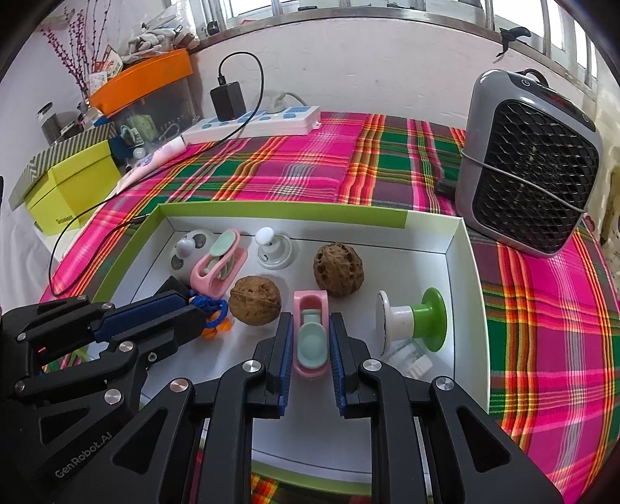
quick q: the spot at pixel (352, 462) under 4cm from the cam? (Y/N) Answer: N.
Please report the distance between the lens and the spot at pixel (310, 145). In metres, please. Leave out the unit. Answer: 0.282
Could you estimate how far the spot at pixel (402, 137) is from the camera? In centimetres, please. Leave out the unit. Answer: 28.3
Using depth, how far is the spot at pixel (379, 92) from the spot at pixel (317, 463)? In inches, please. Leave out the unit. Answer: 20.5
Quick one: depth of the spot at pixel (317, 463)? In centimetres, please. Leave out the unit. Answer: 8.4
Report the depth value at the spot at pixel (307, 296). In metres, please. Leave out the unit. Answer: 0.121
